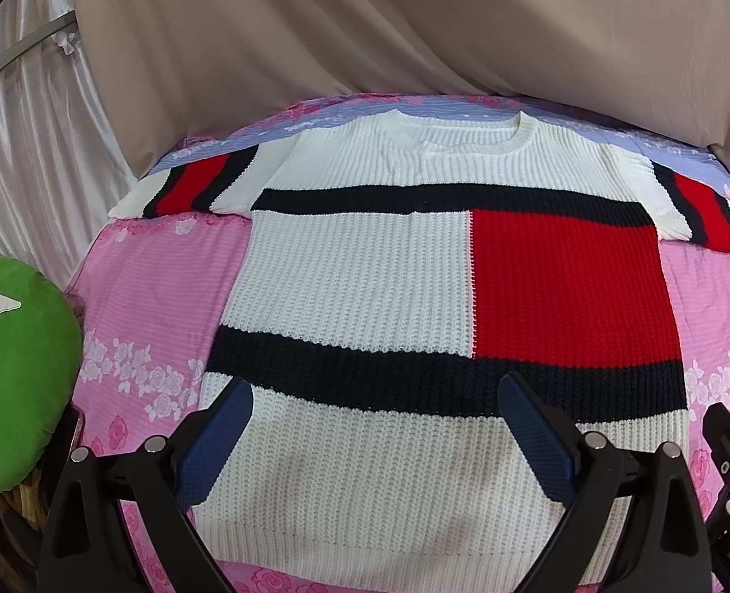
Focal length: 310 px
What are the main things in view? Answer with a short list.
Sweater, floral bedspread, beige drape, pale shiny curtain, round green object, gripper fingers

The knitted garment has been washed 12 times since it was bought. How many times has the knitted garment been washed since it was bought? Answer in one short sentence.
The knitted garment has been washed 12 times.

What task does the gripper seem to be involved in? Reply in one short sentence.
It seems to be about to handle or fold the garment laid out on the bed.

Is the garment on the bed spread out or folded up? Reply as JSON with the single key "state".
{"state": "spread out"}

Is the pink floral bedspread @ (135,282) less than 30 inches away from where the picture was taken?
yes

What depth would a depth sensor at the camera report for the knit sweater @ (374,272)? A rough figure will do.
From the look of it, the knit sweater @ (374,272) is 11 inches from the camera.

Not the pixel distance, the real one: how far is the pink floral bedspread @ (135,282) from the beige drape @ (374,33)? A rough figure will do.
The distance of the pink floral bedspread @ (135,282) from the beige drape @ (374,33) is about 21 inches.

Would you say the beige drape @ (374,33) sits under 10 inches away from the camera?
no

